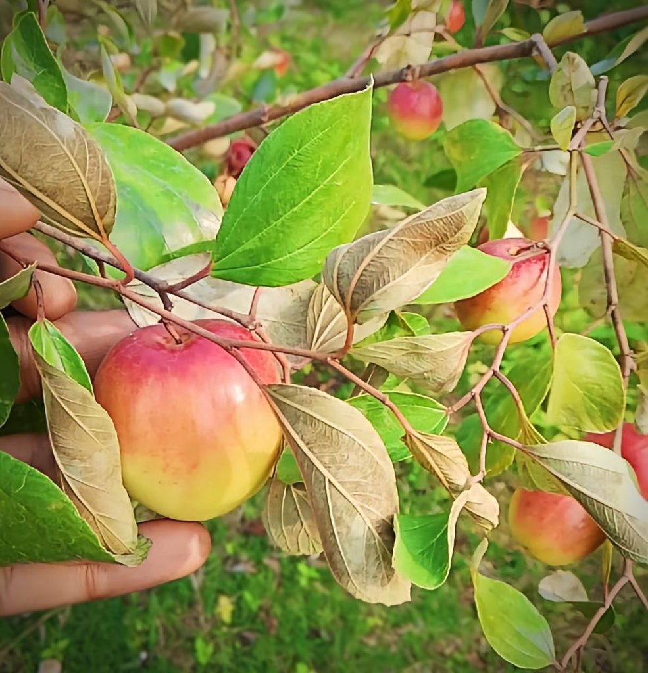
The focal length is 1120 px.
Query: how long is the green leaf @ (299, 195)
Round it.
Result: It's 2 in long.
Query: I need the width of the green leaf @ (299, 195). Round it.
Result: About 1 in.
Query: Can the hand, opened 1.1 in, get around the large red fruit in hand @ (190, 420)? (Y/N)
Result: N
